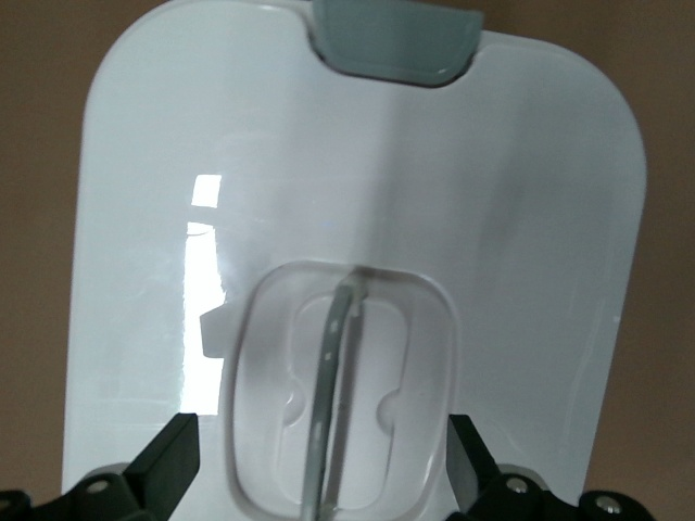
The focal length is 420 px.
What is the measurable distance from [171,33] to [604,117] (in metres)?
0.225

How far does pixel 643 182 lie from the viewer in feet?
0.766

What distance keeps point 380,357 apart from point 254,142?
130 mm

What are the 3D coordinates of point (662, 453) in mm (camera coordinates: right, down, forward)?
(224, 135, 299)

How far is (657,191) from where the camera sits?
0.248 meters

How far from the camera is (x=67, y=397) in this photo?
0.223 m

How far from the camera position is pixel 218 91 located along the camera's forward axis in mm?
205

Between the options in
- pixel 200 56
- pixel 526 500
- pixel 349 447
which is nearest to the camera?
pixel 526 500

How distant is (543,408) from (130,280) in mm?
241

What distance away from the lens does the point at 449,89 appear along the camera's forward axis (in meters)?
0.212

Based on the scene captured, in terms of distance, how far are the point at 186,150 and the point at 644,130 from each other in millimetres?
255

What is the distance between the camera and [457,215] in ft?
0.726

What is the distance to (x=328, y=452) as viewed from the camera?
23.7 centimetres

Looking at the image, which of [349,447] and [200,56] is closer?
[200,56]

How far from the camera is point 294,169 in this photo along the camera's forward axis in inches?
8.36

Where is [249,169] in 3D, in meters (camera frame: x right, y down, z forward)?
(-0.051, -0.048, 0.211)

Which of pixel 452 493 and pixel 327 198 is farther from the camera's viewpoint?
pixel 452 493

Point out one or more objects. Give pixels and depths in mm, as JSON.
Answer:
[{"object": "lid", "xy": [510, 195], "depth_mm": 222}, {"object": "handle", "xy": [327, 376], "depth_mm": 225}]
